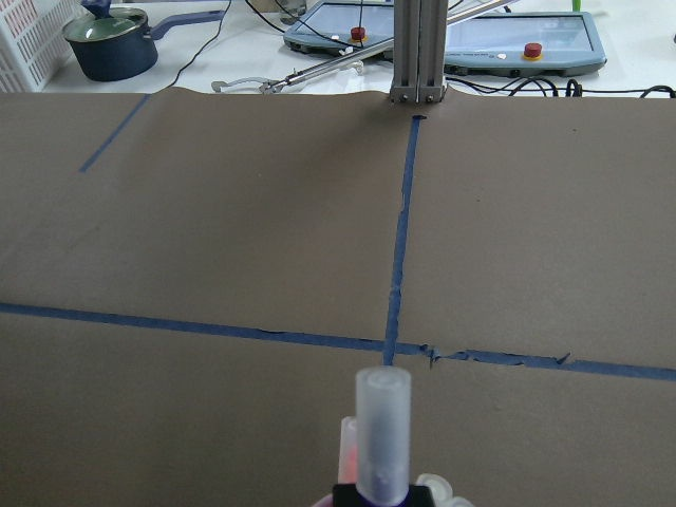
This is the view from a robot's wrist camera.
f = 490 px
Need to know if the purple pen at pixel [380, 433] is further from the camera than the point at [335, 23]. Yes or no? no
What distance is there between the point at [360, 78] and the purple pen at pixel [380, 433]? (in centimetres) I get 85.1 cm.
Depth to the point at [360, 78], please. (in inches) Its depth is about 35.5 in.
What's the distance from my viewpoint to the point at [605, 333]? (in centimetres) Roughly 38.1 cm from the viewpoint.
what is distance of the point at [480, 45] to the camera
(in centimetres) Close to 91.0 cm.
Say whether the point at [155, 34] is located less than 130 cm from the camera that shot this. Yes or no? yes
